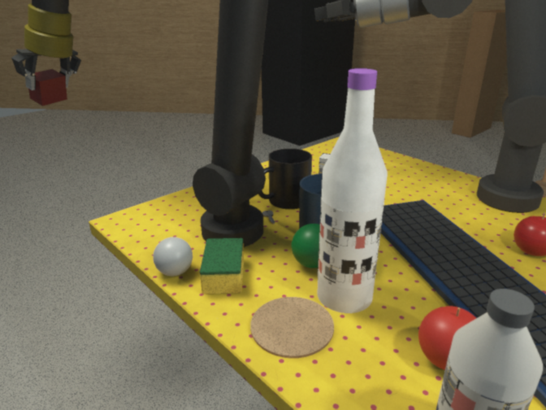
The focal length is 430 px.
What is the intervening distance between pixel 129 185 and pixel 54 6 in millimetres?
2017

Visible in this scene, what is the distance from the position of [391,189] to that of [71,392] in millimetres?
1162

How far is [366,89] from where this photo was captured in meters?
0.450

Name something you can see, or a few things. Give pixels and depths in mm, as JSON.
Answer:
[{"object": "mug", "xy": [287, 176], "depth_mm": 790}, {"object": "ball", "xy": [307, 245], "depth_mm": 613}, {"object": "sponge", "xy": [222, 266], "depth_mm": 590}, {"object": "coaster", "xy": [292, 327], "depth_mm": 532}]

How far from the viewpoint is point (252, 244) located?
712 mm

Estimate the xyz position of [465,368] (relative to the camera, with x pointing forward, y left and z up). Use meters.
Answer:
(0.330, -0.151, -0.127)

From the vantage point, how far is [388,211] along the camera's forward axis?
77.1 cm

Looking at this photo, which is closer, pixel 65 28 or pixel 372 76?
pixel 372 76

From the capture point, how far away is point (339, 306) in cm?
55.7

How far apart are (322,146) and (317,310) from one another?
0.651 metres

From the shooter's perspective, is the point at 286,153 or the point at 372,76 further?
the point at 286,153

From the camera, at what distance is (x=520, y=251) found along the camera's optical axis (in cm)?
68.1

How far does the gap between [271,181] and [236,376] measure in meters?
0.838

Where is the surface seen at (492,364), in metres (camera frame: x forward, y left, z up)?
(0.317, -0.165, -0.120)

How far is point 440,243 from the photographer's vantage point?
680 mm

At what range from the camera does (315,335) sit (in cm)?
51.9

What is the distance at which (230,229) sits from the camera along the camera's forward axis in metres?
0.687
